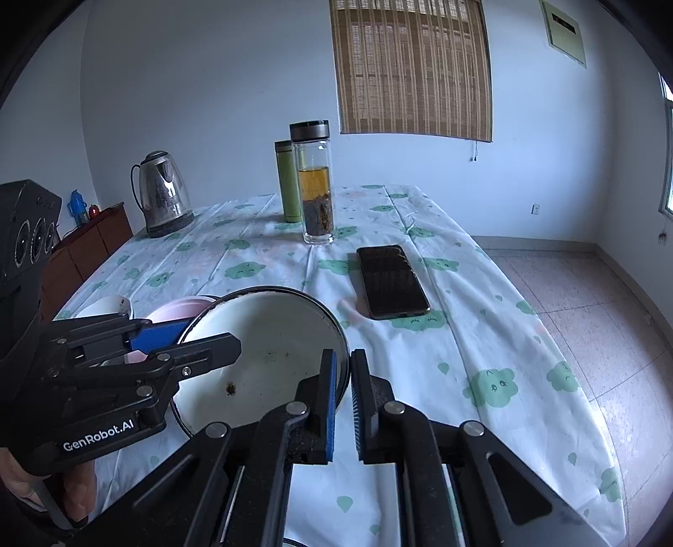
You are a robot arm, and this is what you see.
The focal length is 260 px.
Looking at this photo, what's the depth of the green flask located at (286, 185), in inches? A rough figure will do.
20 inches.

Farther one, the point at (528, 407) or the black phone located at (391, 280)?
The black phone located at (391, 280).

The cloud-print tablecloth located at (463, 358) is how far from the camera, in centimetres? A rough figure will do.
24 centimetres.

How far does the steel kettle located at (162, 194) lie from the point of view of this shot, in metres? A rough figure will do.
0.57 metres.

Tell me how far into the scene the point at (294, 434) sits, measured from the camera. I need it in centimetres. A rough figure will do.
7 centimetres.

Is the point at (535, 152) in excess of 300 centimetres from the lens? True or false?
False.

